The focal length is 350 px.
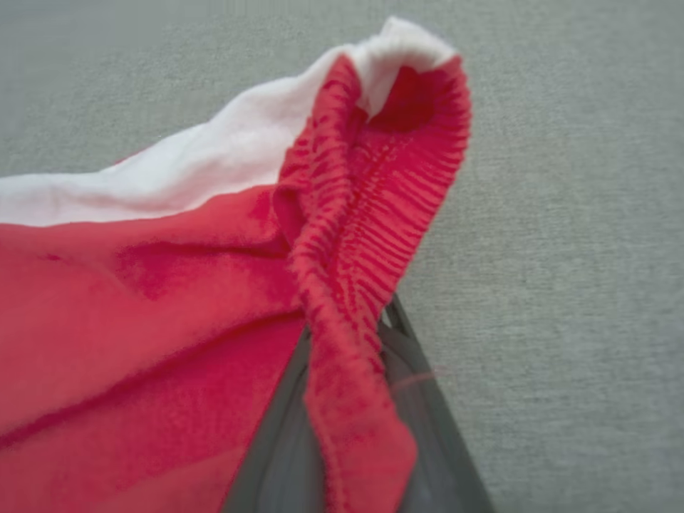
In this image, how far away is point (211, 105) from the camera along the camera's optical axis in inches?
7.20

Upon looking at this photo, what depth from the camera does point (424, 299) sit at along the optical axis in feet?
0.424

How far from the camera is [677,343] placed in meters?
0.117

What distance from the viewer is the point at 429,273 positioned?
133 mm

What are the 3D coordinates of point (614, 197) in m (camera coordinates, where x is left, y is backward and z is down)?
(-0.111, -0.141, -0.024)

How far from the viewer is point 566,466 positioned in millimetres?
106

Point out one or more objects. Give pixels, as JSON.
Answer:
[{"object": "ribbed red waistband", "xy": [357, 234]}]

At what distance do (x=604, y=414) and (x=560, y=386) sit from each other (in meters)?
0.015

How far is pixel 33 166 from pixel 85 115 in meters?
0.039

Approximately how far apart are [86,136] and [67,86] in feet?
0.185

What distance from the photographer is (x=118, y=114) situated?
18.8 centimetres

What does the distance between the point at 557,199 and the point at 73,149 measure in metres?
0.234

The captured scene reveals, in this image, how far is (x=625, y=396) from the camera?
112 mm

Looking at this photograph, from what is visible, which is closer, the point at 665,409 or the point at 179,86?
the point at 665,409

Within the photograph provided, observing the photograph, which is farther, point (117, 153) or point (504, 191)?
point (117, 153)

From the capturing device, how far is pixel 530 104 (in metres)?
0.165

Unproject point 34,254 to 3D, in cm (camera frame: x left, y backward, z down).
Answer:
(13.0, -14.5, -0.1)

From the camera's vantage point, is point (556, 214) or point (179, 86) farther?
point (179, 86)
